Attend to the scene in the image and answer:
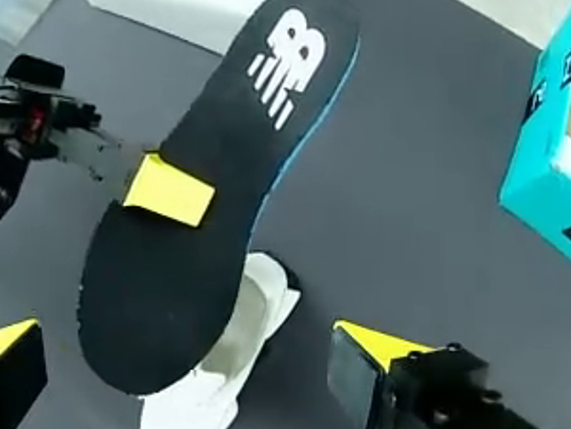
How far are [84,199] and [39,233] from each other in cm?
9.6

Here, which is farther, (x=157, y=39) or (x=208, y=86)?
(x=157, y=39)

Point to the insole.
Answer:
(216, 212)

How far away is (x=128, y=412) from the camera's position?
1.528 ft

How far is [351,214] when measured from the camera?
51.4 cm

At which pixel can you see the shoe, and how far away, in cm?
(221, 389), 37.7 cm

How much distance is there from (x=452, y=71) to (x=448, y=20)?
4.04 inches

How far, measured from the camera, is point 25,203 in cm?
53.7

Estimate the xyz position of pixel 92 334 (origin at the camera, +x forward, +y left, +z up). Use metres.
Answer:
(0.211, 0.111, -0.074)

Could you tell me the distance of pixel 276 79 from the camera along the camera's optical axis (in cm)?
19.1

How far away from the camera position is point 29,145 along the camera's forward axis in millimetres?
163

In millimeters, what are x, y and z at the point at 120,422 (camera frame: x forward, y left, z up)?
(463, 207, -291)

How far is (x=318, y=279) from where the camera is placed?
19.65 inches

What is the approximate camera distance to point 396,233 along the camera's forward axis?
50.7 centimetres

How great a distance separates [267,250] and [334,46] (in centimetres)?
34.8

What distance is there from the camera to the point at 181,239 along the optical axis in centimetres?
20.2

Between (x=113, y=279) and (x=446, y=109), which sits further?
(x=446, y=109)

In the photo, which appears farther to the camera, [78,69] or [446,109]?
[78,69]

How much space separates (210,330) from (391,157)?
39.2 cm
